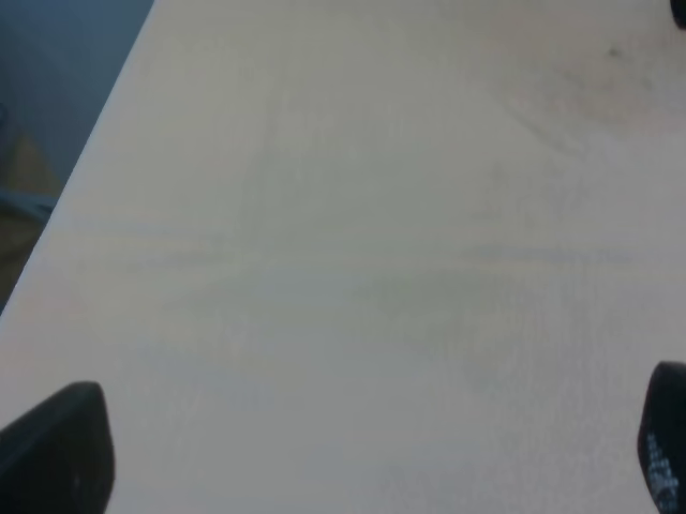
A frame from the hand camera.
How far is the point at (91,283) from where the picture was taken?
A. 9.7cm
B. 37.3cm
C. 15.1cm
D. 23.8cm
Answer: B.
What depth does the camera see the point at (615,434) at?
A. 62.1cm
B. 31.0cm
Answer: B.
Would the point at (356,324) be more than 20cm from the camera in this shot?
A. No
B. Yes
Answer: B.
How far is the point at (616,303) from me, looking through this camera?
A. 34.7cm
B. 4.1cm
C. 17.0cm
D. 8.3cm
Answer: A.
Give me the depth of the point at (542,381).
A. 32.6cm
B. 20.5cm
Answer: A.
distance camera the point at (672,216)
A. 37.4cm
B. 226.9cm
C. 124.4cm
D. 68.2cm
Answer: A.
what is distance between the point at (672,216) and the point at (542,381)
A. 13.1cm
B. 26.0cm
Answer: A.
